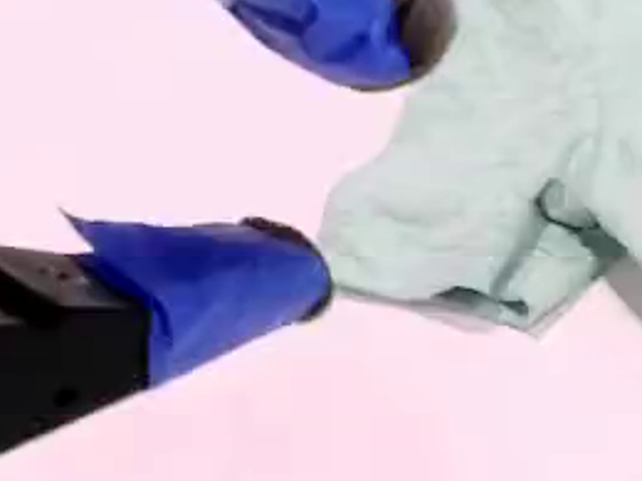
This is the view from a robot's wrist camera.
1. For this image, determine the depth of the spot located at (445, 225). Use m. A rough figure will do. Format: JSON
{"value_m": 0.20}
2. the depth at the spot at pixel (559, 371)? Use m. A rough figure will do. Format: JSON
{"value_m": 0.17}
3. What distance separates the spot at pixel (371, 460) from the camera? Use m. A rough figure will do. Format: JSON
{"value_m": 0.19}
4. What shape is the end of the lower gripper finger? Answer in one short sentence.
The end of the lower gripper finger is rounded.
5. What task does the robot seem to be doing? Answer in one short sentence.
It seems to be handling a piece of cloth, perhaps to fold or straighten it.
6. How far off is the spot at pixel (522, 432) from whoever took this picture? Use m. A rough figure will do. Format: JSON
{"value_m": 0.17}
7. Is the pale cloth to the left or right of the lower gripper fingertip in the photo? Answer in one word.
Right
